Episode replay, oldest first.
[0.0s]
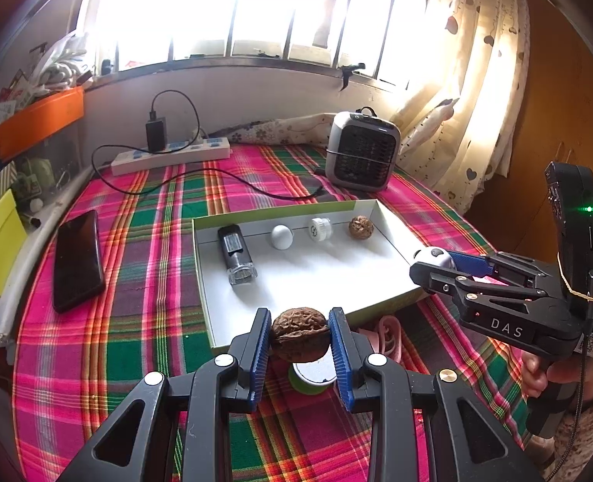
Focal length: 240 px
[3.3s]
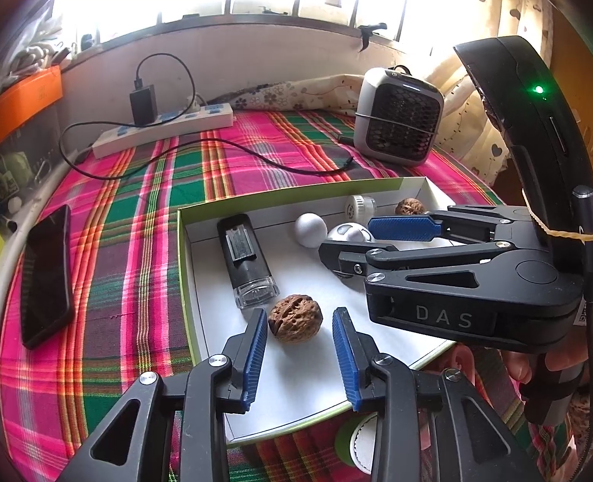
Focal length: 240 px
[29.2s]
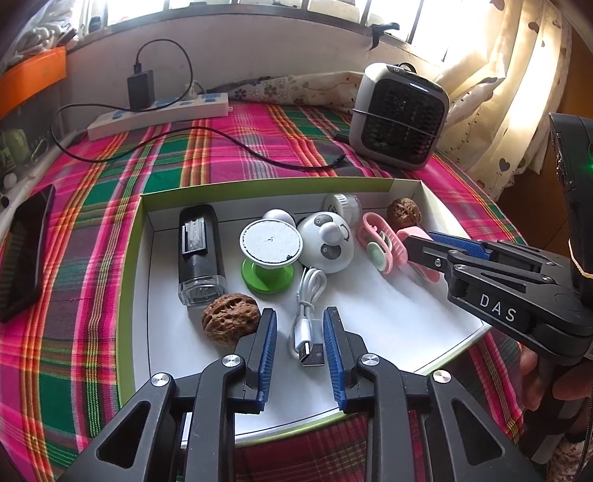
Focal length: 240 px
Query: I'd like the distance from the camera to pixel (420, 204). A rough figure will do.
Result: 8 inches
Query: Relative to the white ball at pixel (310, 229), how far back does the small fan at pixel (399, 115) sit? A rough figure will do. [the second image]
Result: 4 inches
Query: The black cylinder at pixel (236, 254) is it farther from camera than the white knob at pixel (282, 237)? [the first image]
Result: nope
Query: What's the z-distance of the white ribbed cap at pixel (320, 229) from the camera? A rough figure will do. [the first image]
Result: 10 inches
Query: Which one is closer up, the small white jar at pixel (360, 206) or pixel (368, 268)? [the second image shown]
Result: pixel (368, 268)
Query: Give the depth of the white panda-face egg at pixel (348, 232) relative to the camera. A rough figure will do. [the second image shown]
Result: 6 inches
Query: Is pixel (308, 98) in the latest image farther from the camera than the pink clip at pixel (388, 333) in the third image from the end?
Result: yep
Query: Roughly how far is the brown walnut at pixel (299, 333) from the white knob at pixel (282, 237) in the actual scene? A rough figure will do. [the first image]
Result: 6 inches
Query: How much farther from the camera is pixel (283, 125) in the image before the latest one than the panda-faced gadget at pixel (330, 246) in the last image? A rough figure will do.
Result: 9 inches
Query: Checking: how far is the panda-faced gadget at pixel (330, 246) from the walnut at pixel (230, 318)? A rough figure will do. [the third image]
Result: 3 inches
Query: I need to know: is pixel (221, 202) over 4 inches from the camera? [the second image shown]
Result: yep
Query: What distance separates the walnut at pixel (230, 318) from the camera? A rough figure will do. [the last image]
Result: 4 inches
